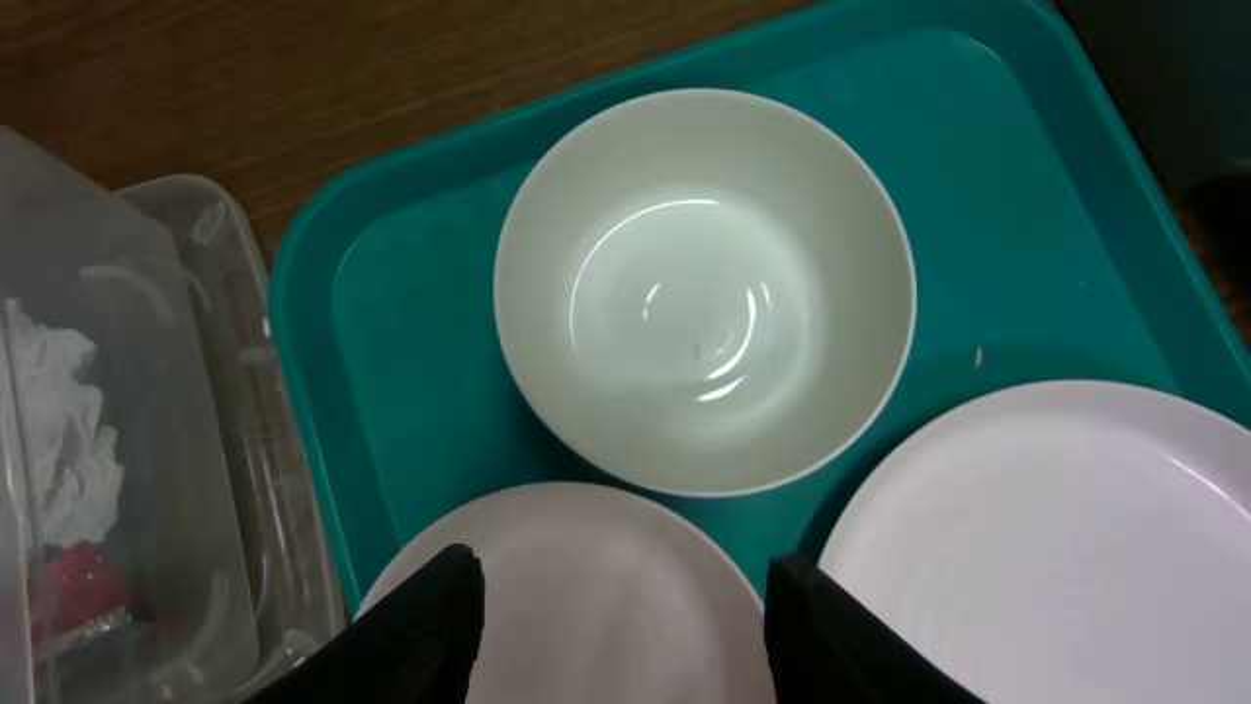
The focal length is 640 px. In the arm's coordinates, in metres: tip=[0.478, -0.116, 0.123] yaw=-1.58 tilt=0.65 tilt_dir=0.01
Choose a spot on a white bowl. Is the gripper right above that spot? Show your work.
White bowl: pixel (706, 280)
Where the gripper would land: (629, 531)
Offset right in the picture ≈ 0.025 m
Offset up in the picture ≈ 0.083 m
Picture right, in the arm's axes = (cos(yaw), sin(yaw)) = (cos(-1.58), sin(-1.58)) = (-0.009, -1.000)
Picture up, in the arm's axes = (-sin(yaw), cos(yaw)) = (1.000, -0.009)
Move = offset right · picture right + offset up · picture up = 0.025 · (-0.009, -1.000) + 0.083 · (1.000, -0.009) = (0.083, -0.026) m
Target = tip + move = (0.478, -0.116) + (0.083, -0.026) = (0.561, -0.142) m
Length of the move = √(0.083² + (-0.026)²) = 0.087 m
Lined up (within 0.02 m)? 0.087 ≥ 0.02, so no
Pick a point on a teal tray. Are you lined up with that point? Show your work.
Teal tray: pixel (952, 87)
Where the gripper would land: (629, 531)
Offset right in the picture ≈ 0.122 m
Offset up in the picture ≈ 0.163 m
Picture right, in the arm's axes = (cos(yaw), sin(yaw)) = (cos(-1.58), sin(-1.58)) = (-0.009, -1.000)
Picture up, in the arm's axes = (-sin(yaw), cos(yaw)) = (1.000, -0.009)
Move = offset right · picture right + offset up · picture up = 0.122 · (-0.009, -1.000) + 0.163 · (1.000, -0.009) = (0.162, -0.123) m
Target = tip + move = (0.478, -0.116) + (0.162, -0.123) = (0.640, -0.239) m
Length of the move = √(0.162² + (-0.123)²) = 0.203 m
Lined up (within 0.02 m)? 0.203 ≥ 0.02, so no
